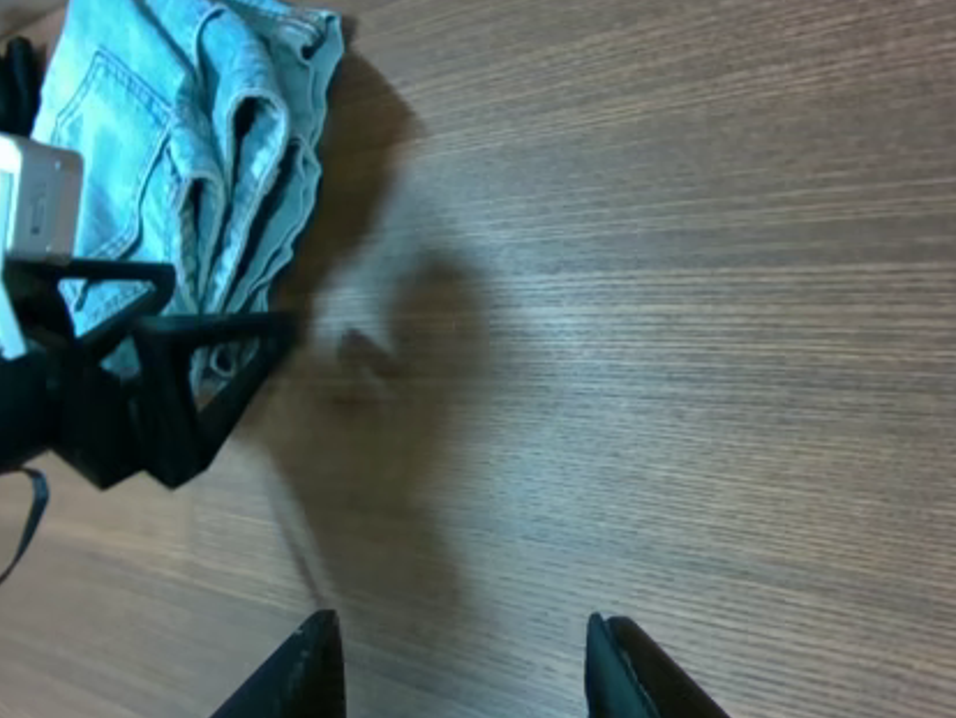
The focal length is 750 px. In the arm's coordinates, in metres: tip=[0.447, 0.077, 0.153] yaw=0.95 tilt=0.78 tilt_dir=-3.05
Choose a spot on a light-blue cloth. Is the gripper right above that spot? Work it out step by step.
Light-blue cloth: at (195, 63)
Going straight down, the gripper lands at: (772, 546)
Offset right in the image ≈ -0.254 m
Offset up in the image ≈ 0.221 m
Image right, in the arm's axes = (cos(yaw), sin(yaw)) = (cos(0.95), sin(0.95)) = (0.582, 0.813)
Image up, in the arm's axes = (-sin(yaw), cos(yaw)) = (-0.813, 0.582)
Move = offset right * image right + offset up * image up = -0.254 * (0.582, 0.813) + 0.221 * (-0.813, 0.582) = (-0.328, -0.078) m
New position = tip + move = (0.447, 0.077) + (-0.328, -0.078) = (0.119, -0.001) m
Distance to move = sqrt((-0.328)^2 + (-0.078)^2) = 0.337 m
Lined up (within 0.02 m)? 0.337 >= 0.02, so no
